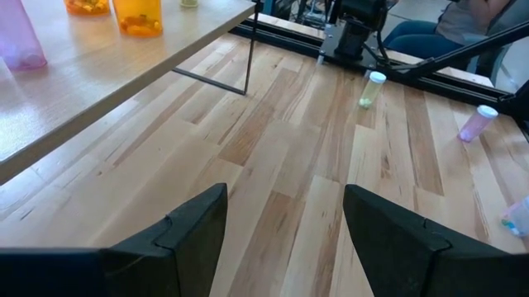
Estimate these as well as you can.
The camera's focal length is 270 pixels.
For a person standing where the camera is and facing the same way, which hand, right or left, is farther from the small yellowish bottle at (377, 77)? left
If a photographer sorted just the orange bottle at (138, 12) and the small yellowish bottle at (377, 77) into near and far layers, would the small yellowish bottle at (377, 77) go in the background or the foreground? the background
If the image were wrongly displayed as its mirror image, which way would one look from the orange bottle at (138, 12) to find the small yellowish bottle at (377, 77), right or left? left
